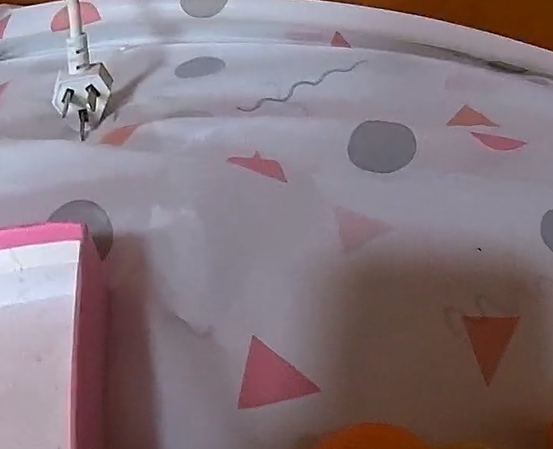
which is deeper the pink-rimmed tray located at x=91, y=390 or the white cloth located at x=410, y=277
The white cloth.
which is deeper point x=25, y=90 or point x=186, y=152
Point x=25, y=90.
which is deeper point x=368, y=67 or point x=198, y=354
Point x=368, y=67.
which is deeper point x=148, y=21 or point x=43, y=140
Point x=148, y=21.
